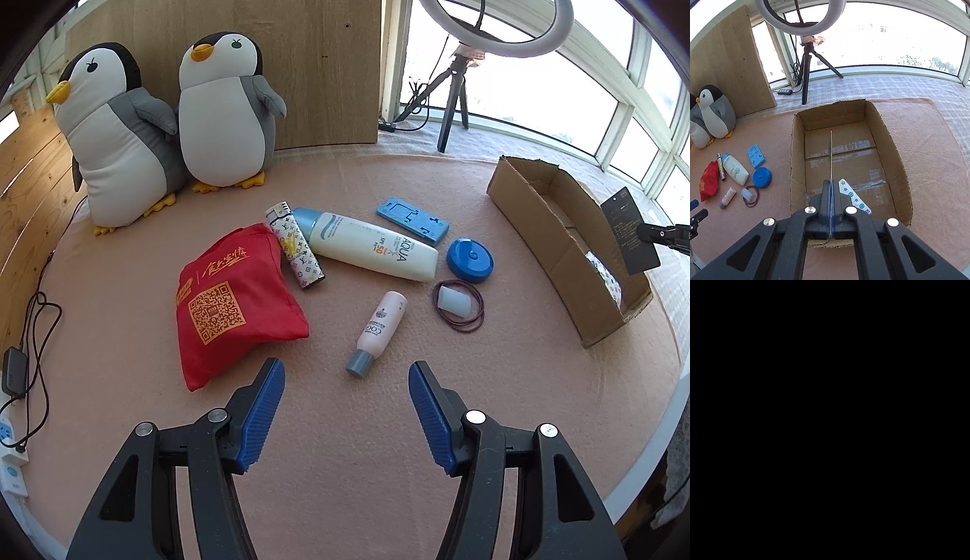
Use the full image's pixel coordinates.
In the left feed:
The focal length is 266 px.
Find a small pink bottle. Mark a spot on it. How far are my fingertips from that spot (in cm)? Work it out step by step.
Where the fingertips would meet: at (346, 363), depth ~ 13.1 cm
Small pink bottle: at (379, 330), depth ~ 18.8 cm
Forward = object depth - fingertip depth = 18.8 - 13.1 = 5.7 cm
Right of the fingertips ~ 2.4 cm
Down from the fingertips ~ -0.9 cm
Straight-line distance = sqrt(forward**2 + right**2 + down**2) = sqrt(5.7**2 + 2.4**2 + (-0.9)**2) = 6.2 cm
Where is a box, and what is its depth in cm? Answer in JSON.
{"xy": [556, 242], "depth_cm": 21.9}
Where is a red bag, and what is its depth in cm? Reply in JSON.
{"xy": [233, 302], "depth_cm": 16.9}
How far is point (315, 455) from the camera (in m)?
0.156
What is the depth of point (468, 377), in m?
0.188
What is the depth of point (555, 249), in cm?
22.3
